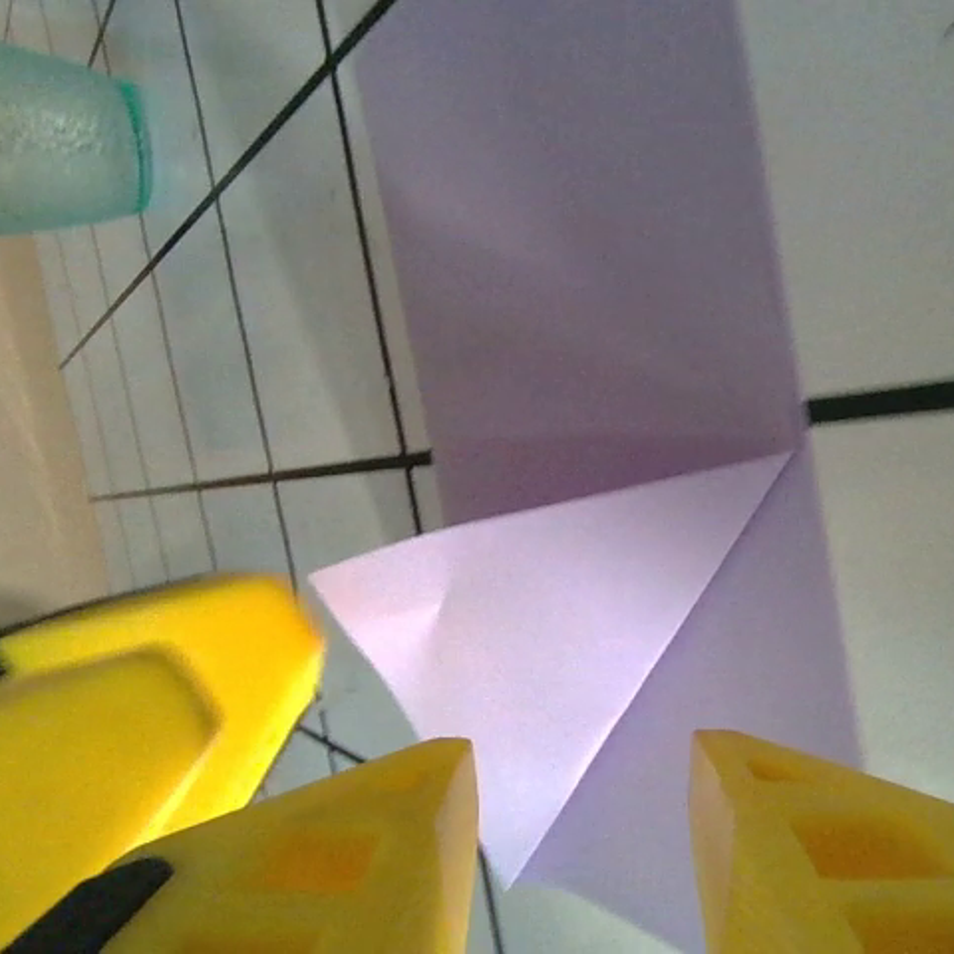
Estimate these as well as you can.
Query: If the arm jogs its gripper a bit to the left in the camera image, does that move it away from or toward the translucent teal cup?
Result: toward
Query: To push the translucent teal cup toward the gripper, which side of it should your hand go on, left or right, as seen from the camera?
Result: left
